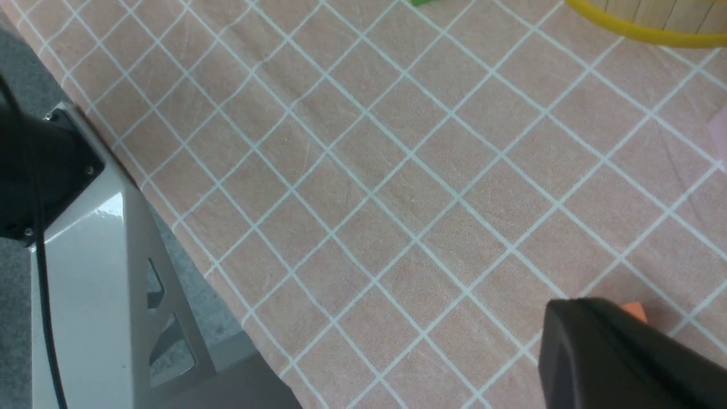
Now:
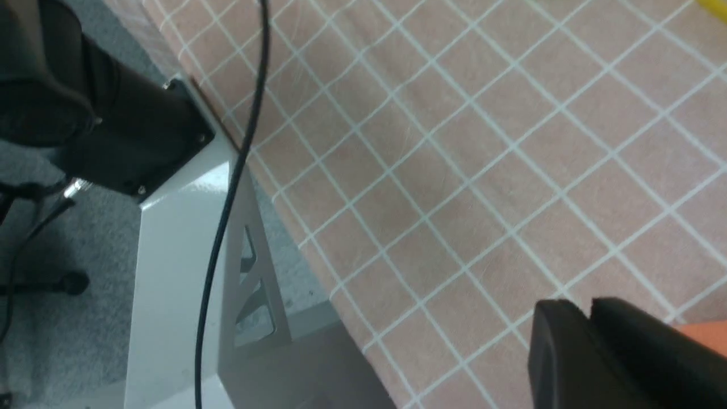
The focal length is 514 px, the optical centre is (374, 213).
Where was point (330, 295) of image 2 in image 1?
[242, 324]
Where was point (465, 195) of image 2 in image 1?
[369, 207]
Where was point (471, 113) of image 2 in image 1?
[367, 124]
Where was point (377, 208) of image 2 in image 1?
[282, 227]
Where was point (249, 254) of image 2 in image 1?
[156, 288]
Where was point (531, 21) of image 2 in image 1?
[417, 30]
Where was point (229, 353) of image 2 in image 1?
[144, 394]
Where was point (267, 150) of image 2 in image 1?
[162, 178]
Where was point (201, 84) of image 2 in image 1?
[87, 113]
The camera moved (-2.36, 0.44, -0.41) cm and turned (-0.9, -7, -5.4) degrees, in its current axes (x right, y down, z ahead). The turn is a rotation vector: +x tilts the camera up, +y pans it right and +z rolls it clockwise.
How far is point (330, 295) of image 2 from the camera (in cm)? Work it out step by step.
In image 1: (242, 324)
Lens distortion: small
Corrected for the turn = (242, 324) rotated by (0.9, 7, 5.4) degrees = (298, 303)
Parallax in x = 298 − 330 = -32 px
Pixels from centre = 298 − 374 = -76 px
Depth = (focal length × move right − pixels from centre × move ahead) ÷ parallax = (514 × (-2.36) − (-76) × (-0.41)) ÷ (-32) = (-1213.04 − 31.16) ÷ (-32) = -1244.2 ÷ (-32) = 38.9 cm
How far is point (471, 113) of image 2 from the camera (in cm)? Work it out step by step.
In image 1: (367, 124)
Lens distortion: small
Corrected for the turn = (367, 124) rotated by (0.9, 7, 5.4) degrees = (439, 118)
Parallax in x = 439 − 471 = -32 px
Pixels from centre = 439 − 374 = 65 px
Depth = (focal length × move right − pixels from centre × move ahead) ÷ parallax = (514 × (-2.36) − 65 × (-0.41)) ÷ (-32) = (-1213.04 − (-26.65)) ÷ (-32) = -1186.39 ÷ (-32) = 37.1 cm
